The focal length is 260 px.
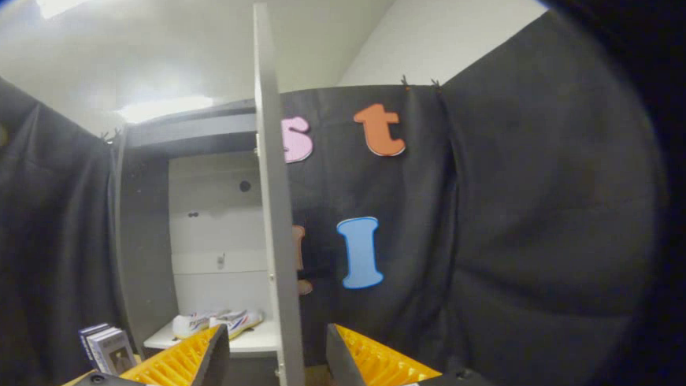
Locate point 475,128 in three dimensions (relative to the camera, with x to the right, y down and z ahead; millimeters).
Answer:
(502, -286, 845)

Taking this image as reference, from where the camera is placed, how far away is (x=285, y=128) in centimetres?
105.0

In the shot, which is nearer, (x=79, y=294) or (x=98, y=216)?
(x=79, y=294)

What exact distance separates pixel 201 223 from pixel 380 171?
0.683 metres

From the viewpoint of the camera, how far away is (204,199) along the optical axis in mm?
723

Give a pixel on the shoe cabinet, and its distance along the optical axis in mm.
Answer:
[201, 246], 682 mm

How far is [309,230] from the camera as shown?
0.962 meters

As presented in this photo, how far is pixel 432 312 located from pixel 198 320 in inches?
33.56

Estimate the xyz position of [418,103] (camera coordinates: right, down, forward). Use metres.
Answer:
(0.347, -0.451, 1.046)

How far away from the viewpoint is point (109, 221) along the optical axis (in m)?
0.745

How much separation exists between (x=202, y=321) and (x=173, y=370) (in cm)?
54.6

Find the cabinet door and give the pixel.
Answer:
(273,246)

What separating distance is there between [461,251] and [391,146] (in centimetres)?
53.0

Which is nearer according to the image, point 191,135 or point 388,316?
point 191,135

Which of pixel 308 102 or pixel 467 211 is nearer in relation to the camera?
pixel 467 211

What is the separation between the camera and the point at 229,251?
2.315 ft

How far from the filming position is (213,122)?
0.535 metres

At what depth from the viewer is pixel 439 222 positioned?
930 mm

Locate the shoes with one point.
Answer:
(216, 322)

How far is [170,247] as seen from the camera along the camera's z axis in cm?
64.7
